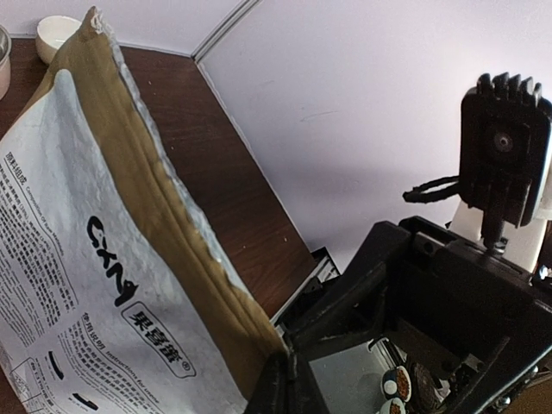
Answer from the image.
**What's the distance to the spot at [530, 281] from the camera position? No need to be exact.**
4 inches

**From where this photo was taken, how far away is the spot at [514, 108]? No need to be exact.**
3 inches

**Given the spot at [180, 316] and the spot at [232, 183], return the one closer to the camera.**
the spot at [180, 316]

